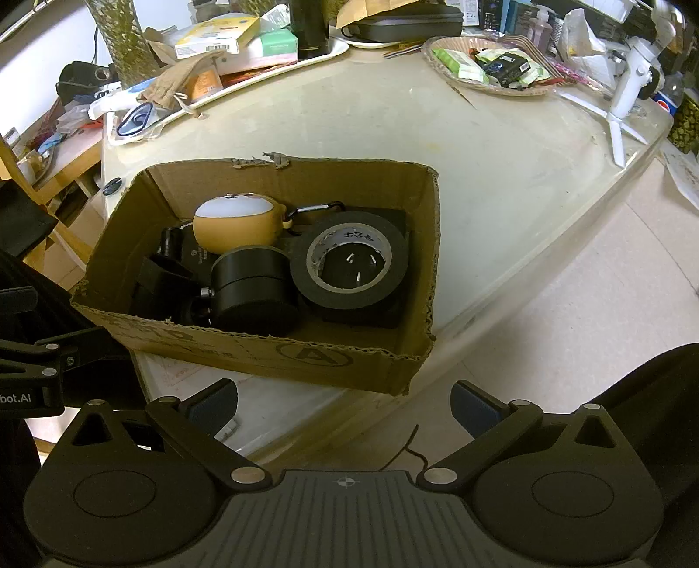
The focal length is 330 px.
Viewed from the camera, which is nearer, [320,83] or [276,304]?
[276,304]

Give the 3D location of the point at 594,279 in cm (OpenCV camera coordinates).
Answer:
(35.7, -3.5, 37.1)

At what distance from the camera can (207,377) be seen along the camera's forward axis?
21.9 centimetres

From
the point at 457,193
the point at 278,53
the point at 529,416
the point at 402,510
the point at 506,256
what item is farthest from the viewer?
the point at 278,53

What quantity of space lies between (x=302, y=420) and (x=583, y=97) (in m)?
0.683

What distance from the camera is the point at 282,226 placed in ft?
0.730

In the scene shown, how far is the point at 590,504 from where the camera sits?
0.039 m

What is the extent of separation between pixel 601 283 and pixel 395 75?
0.440 meters

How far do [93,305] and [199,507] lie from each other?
0.687 feet

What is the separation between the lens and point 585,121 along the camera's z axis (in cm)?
37.1

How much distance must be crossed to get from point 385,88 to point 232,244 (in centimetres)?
34.9

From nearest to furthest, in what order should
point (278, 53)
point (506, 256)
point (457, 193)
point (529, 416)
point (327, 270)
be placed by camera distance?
point (529, 416), point (327, 270), point (506, 256), point (457, 193), point (278, 53)

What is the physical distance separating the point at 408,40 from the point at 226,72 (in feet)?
1.057

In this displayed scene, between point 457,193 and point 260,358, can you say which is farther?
point 457,193

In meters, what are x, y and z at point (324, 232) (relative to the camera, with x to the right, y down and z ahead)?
(-0.014, -0.046, 0.208)

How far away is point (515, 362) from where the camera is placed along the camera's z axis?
333mm

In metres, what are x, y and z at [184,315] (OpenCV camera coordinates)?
(-0.106, 0.008, 0.195)

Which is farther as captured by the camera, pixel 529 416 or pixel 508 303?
pixel 508 303

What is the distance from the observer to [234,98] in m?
0.400

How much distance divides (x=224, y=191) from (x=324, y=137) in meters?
0.155

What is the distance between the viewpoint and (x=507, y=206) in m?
0.285

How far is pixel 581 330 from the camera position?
347mm

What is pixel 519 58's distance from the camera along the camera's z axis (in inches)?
13.58
